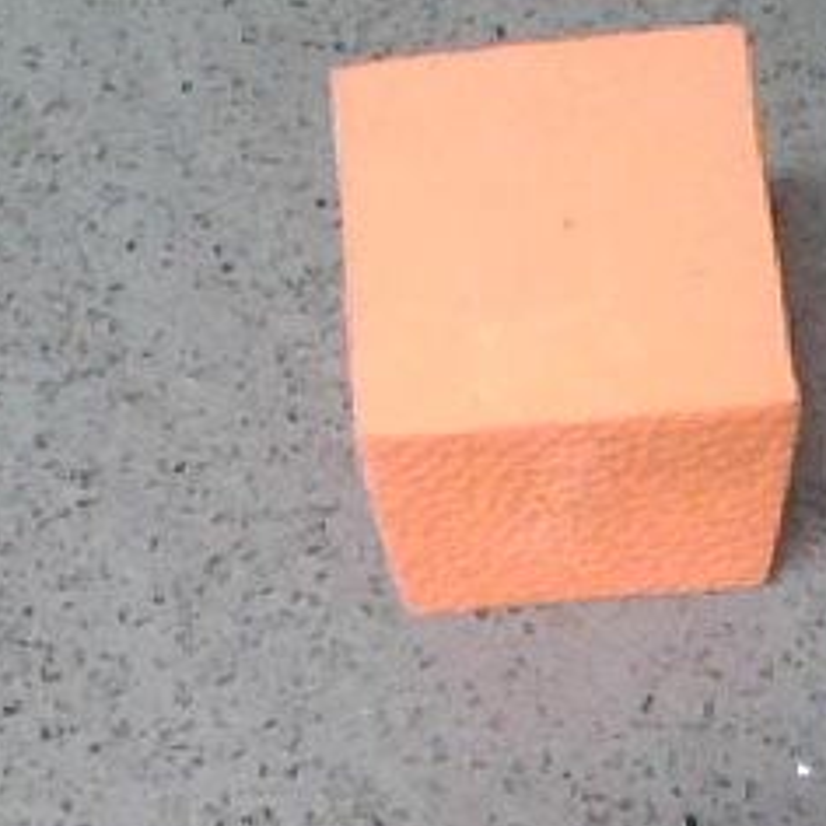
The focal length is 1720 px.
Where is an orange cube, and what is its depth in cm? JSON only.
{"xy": [568, 337], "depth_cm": 22.9}
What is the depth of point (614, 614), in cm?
27.9
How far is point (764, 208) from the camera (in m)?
0.235
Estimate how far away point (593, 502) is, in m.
0.247
